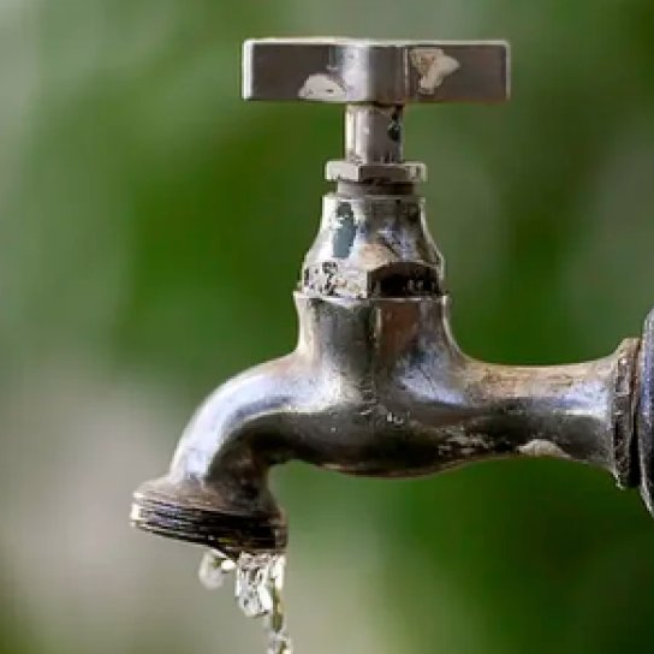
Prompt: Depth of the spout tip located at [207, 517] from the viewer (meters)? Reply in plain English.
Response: The spout tip located at [207, 517] has a depth from the camera of 0.406 m.

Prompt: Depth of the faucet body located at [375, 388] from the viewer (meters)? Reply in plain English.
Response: The faucet body located at [375, 388] has a depth from the camera of 0.401 m.

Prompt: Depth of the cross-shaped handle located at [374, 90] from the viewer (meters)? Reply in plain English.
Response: The cross-shaped handle located at [374, 90] has a depth from the camera of 0.390 m.

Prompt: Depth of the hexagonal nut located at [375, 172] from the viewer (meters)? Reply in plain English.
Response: The hexagonal nut located at [375, 172] has a depth from the camera of 0.396 m.

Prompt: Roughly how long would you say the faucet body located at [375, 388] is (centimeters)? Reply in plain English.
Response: At its longest, the faucet body located at [375, 388] measures roughly 8.8 cm.

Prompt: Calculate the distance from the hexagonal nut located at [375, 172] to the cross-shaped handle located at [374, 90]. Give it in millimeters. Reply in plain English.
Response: The hexagonal nut located at [375, 172] and the cross-shaped handle located at [374, 90] sit about 14 mm from each other.

